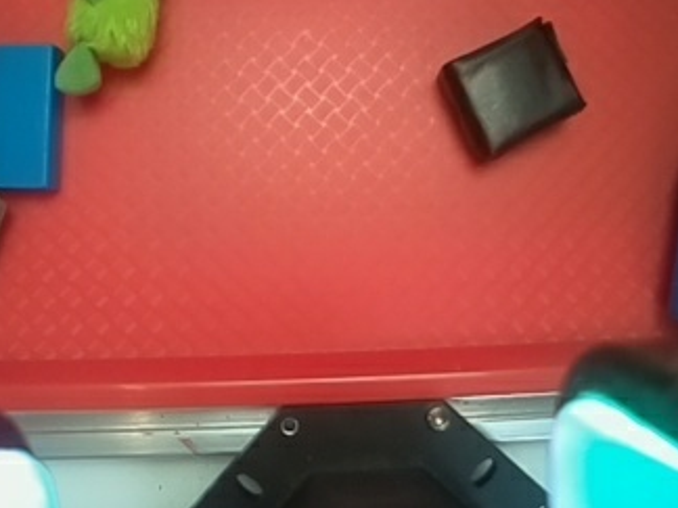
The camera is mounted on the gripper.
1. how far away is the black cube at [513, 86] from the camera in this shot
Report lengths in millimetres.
283mm
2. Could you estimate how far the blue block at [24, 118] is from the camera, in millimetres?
277mm
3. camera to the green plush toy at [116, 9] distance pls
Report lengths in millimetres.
256mm
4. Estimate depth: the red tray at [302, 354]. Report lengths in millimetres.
298mm
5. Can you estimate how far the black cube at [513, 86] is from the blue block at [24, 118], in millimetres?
203mm
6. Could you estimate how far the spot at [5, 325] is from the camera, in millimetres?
292mm
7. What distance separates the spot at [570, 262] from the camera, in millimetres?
304mm
